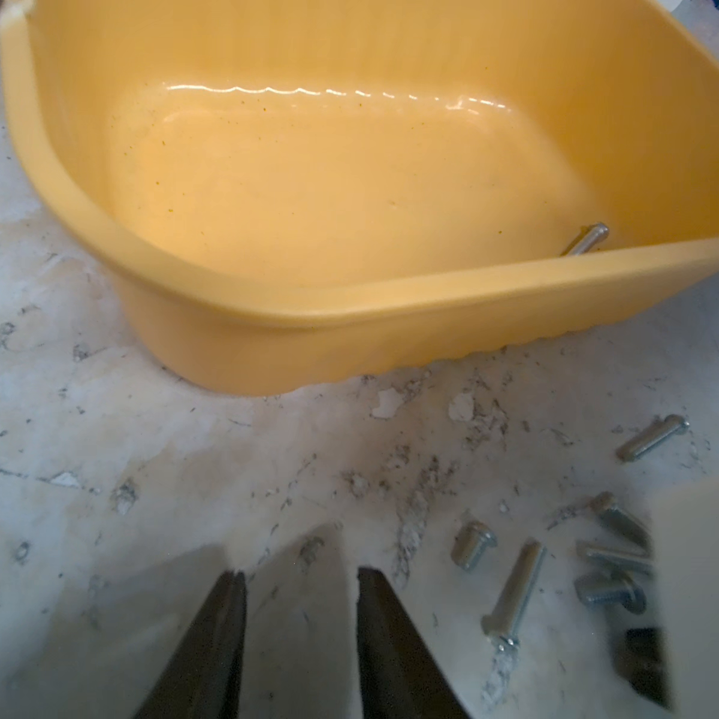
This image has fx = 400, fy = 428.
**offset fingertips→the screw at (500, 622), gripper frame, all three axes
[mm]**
right: 55, down: 28 and forward: 9

